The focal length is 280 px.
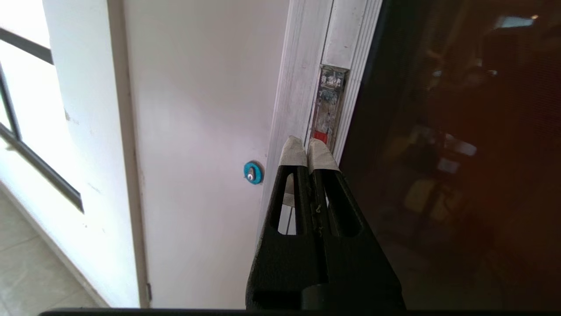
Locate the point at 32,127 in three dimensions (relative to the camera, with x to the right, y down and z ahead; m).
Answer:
(-1.355, -0.163, 1.548)

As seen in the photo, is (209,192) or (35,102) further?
(35,102)

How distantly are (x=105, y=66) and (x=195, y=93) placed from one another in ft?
1.092

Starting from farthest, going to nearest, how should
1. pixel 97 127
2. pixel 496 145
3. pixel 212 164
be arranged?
pixel 97 127 → pixel 212 164 → pixel 496 145

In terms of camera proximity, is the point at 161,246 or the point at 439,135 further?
the point at 161,246

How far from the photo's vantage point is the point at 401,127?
32.8 cm

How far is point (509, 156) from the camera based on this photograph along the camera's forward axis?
27.8 cm

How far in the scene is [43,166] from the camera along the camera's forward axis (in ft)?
5.248

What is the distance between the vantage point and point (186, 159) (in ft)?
2.418

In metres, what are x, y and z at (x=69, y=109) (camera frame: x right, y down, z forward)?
(-0.743, -0.167, 0.997)

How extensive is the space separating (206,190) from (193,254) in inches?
10.21

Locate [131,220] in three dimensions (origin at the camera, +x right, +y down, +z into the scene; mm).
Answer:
(-517, 218, 983)

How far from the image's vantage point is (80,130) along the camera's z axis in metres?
0.985

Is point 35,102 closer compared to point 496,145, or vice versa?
point 496,145

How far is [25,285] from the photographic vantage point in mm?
1563

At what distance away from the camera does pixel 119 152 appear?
877 mm

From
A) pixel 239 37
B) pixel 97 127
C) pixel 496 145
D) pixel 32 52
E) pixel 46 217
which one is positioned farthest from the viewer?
pixel 46 217

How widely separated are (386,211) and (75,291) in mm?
1868

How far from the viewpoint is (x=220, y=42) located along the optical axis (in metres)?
0.554

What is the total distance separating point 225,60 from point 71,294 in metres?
1.709

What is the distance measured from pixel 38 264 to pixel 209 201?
5.456ft

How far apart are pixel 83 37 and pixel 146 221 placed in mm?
594

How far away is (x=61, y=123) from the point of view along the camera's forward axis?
1.273 meters
